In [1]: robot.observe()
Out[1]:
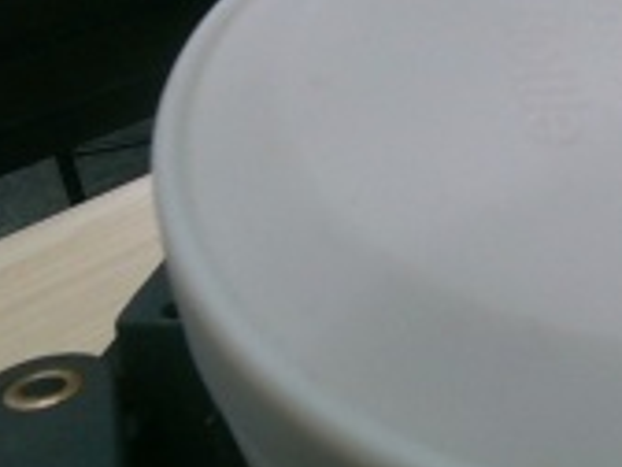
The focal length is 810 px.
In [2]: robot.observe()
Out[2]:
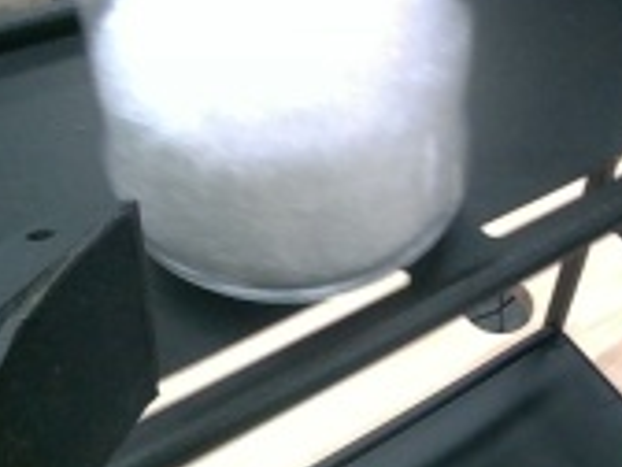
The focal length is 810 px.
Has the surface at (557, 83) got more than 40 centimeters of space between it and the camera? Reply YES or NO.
NO
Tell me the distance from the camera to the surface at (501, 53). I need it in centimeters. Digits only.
19.5
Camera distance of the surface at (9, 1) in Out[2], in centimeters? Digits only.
147.4
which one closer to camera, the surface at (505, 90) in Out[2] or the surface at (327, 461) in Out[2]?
surface at (505, 90) in Out[2]
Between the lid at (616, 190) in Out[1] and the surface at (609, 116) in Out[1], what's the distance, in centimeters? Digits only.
0.9
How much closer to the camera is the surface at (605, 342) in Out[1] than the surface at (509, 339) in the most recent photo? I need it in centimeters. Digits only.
42.5
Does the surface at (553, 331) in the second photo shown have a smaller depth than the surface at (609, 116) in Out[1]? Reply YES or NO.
NO
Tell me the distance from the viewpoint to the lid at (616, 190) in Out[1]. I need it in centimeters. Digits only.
6.9
